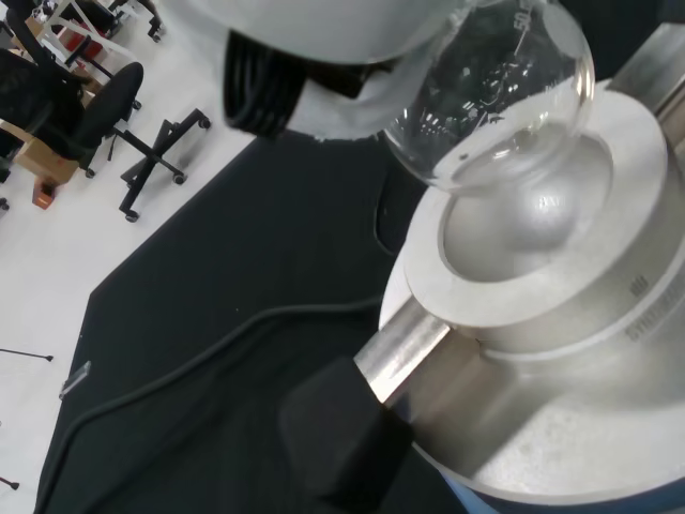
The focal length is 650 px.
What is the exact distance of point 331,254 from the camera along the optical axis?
1.515ft

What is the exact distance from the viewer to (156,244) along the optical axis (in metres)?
0.70

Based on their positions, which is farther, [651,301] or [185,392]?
[185,392]

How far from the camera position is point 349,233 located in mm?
461

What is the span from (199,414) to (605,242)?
0.35 metres

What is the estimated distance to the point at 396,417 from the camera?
0.587 ft

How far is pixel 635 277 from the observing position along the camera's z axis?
0.16m

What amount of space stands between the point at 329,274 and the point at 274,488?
0.15 meters

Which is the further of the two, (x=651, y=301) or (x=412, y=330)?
(x=412, y=330)

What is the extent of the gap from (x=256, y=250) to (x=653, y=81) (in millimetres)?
394

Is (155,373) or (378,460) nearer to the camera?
(378,460)

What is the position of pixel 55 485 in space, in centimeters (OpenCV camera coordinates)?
(-23.2, 18.2, 52.7)

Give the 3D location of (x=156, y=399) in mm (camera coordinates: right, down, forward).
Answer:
(-144, 108, 501)

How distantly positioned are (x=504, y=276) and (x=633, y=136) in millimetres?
48

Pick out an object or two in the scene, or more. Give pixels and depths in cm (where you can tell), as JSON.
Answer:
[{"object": "round-bottom flask", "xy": [497, 90]}, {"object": "metal rod", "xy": [405, 348], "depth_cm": 18.4}]

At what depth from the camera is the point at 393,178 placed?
0.46 meters

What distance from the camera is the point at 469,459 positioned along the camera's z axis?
0.18 m

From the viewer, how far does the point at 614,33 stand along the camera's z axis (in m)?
0.39
